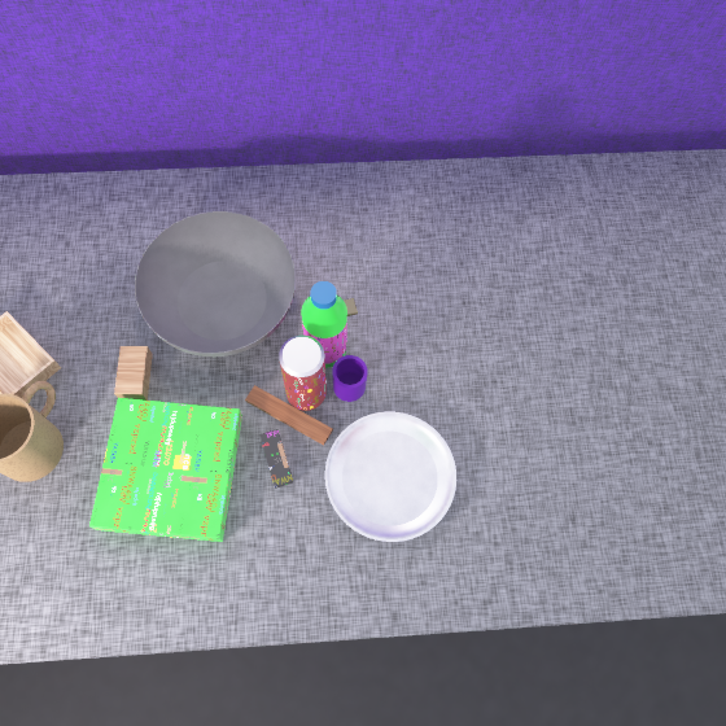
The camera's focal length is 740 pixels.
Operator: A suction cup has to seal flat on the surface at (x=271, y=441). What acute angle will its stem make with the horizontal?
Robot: 90°
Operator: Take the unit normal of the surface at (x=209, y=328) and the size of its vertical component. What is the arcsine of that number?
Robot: 90°
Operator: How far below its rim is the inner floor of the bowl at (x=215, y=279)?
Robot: 59 mm
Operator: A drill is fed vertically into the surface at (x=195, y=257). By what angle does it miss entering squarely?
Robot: 37°
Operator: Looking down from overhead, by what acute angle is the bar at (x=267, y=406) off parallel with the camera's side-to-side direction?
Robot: 29°
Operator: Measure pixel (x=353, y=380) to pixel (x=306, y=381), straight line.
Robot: 128 mm
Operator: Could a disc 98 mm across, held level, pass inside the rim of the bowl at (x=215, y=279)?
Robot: yes
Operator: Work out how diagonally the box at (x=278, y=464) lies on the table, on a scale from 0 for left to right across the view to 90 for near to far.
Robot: 72°
